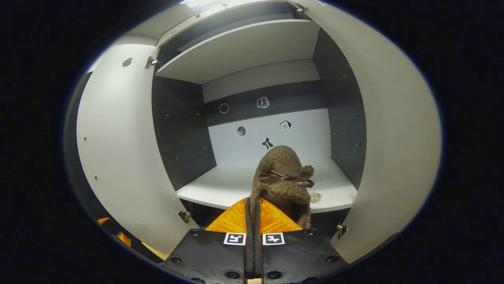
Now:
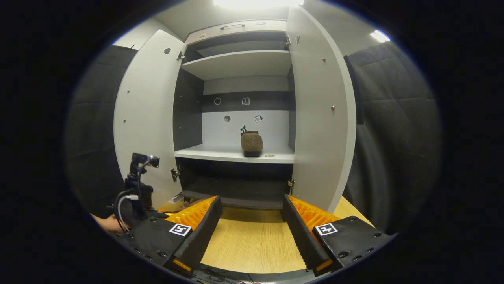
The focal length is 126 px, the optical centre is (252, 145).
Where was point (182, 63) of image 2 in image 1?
[156, 69]
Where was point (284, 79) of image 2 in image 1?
[309, 63]
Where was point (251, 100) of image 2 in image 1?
[270, 100]
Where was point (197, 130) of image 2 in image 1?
[205, 153]
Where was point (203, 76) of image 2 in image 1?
[197, 78]
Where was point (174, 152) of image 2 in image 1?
[176, 193]
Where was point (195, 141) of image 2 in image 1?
[206, 167]
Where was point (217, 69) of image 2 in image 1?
[209, 65]
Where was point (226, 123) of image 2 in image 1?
[242, 137]
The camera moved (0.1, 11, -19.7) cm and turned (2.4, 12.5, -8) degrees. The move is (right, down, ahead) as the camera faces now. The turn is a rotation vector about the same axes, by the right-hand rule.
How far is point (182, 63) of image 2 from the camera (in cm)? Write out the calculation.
Same point in image 1: (156, 69)
Lens distortion: too large to triangulate
Depth ≈ 38.9 cm
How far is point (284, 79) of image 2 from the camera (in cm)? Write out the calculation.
Same point in image 1: (309, 63)
Lens distortion: too large to triangulate
Depth ≈ 59.3 cm
